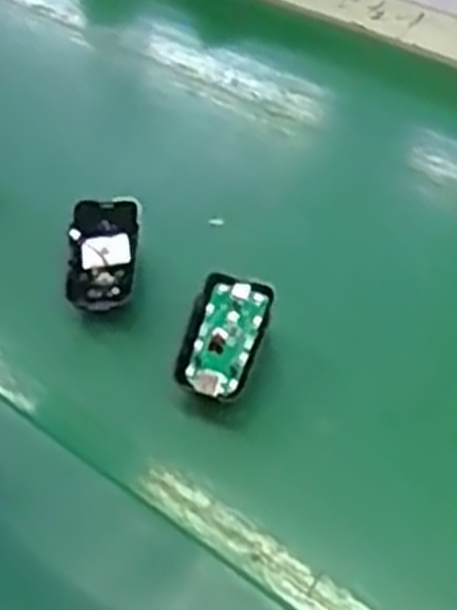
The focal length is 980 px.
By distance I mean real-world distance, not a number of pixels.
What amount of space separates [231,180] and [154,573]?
0.926 ft

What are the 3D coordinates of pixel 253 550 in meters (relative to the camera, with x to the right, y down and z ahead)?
(0.012, 0.117, 0.504)

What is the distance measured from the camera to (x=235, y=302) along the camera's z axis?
55.8cm

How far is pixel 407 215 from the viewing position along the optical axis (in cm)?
70.2

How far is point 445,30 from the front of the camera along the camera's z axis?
0.746 m

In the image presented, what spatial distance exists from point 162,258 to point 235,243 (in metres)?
0.052

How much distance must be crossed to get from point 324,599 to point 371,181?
309 millimetres

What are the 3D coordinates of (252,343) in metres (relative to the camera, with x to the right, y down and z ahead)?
(0.013, 0.020, 0.554)

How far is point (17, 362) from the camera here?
0.607m

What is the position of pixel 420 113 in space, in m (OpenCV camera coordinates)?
(0.143, -0.141, 0.718)

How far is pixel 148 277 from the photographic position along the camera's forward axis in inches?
24.99

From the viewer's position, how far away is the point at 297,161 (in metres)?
0.677

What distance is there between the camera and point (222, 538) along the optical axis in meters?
0.504

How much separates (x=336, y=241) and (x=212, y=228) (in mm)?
95

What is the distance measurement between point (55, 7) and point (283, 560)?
0.524 m

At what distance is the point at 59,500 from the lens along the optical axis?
51.2 cm

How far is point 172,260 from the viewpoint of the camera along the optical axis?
2.139 ft

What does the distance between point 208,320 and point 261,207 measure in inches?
5.53
